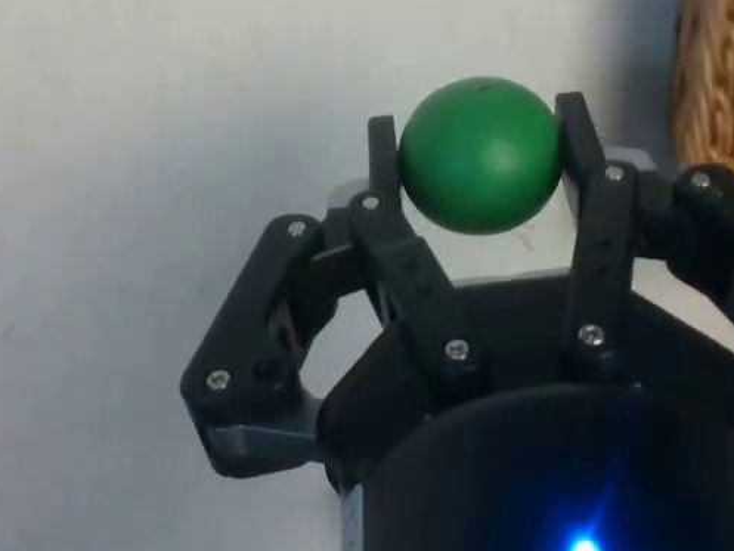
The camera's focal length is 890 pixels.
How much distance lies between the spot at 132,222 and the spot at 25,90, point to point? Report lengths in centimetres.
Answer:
6.5 centimetres.
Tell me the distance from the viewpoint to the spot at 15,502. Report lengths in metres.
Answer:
0.421 metres.
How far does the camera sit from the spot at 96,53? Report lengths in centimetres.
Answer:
34.6 centimetres.
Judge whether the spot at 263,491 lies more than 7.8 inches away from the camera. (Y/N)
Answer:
Y.
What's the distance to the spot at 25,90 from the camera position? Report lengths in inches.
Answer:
13.6 inches.
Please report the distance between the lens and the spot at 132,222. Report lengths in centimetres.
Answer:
37.6 centimetres.
